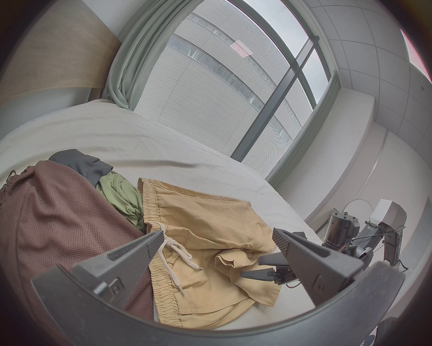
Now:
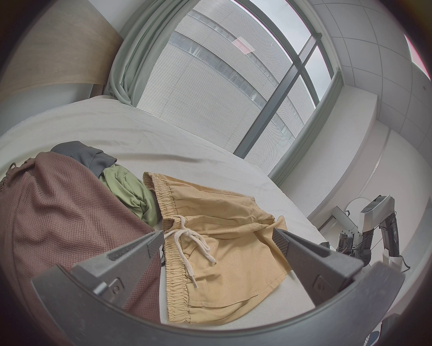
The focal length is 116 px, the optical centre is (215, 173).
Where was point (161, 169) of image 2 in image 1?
[157, 175]
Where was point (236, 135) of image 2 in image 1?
[234, 138]
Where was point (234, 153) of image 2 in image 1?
[231, 156]
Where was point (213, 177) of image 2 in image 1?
[208, 182]
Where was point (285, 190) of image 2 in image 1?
[283, 192]
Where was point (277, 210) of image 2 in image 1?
[273, 214]
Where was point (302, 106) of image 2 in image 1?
[299, 108]
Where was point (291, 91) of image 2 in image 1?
[288, 94]
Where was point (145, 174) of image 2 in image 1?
[139, 179]
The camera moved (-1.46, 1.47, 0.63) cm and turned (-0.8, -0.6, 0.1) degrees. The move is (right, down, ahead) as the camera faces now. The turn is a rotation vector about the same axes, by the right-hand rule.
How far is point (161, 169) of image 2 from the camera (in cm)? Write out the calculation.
Same point in image 1: (157, 175)
Lens distortion: small
Without the rotation = (157, 175) rotated by (0.8, 0.6, -0.1) degrees = (159, 173)
Shift in y = 173 - 169 = 4 px, too small to triangulate
Depth by eye: about 34.0 cm
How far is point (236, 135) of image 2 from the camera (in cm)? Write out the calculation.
Same point in image 1: (234, 138)
Lens distortion: small
Without the rotation = (234, 138) rotated by (0.8, 0.6, -0.1) degrees = (235, 136)
Shift in x = 235 - 236 = -1 px, too small to triangulate
Depth by eye: about 141.6 cm
